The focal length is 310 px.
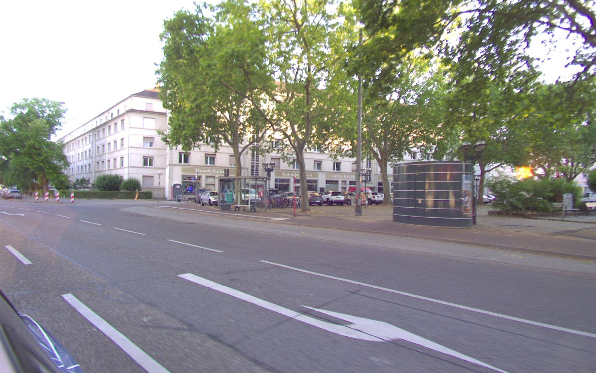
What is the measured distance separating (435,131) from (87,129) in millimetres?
72039

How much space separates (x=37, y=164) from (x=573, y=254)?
215 ft

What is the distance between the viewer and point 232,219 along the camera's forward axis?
63.1 feet

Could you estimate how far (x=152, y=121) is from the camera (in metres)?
50.0

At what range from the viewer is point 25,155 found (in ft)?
169

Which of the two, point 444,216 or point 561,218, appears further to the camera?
point 561,218

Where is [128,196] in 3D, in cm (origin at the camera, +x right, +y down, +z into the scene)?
(-2195, 148, 4125)

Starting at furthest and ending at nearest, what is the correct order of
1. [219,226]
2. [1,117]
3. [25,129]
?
[25,129] → [1,117] → [219,226]

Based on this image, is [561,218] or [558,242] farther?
[561,218]

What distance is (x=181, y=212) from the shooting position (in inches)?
923

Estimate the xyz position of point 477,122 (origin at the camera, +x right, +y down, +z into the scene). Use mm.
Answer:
(11120, -3717, 18744)

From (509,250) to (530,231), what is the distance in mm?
4187

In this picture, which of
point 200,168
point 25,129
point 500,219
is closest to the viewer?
point 500,219

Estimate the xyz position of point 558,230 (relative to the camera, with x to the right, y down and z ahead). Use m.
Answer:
(10.69, 1.75, 12.50)

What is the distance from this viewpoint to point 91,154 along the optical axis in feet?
213

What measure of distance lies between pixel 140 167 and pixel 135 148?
303cm

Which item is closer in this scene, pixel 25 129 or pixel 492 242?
pixel 492 242

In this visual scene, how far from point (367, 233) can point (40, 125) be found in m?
59.3

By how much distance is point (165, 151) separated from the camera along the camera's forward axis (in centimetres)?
5032

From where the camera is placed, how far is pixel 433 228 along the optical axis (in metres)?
12.9

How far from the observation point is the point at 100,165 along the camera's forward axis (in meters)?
59.5

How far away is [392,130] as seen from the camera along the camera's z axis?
36.6 meters

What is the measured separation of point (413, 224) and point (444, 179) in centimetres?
225
